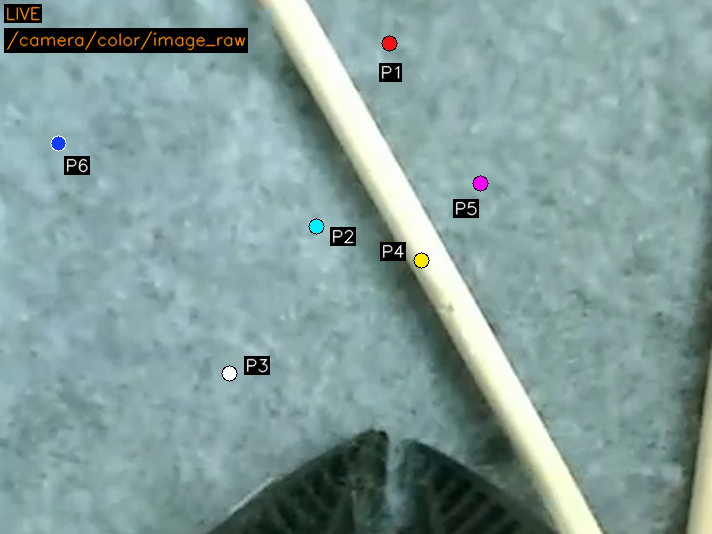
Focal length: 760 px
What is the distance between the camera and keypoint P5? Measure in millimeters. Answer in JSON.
{"answer_mm": 115}
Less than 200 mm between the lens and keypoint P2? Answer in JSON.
{"answer": true}
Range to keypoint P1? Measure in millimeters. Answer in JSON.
{"answer_mm": 114}
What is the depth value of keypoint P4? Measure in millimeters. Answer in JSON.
{"answer_mm": 112}
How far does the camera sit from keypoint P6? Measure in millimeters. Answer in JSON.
{"answer_mm": 113}
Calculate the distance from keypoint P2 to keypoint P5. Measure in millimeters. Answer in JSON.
{"answer_mm": 26}
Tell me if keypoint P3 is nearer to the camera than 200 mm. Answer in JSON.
{"answer": true}
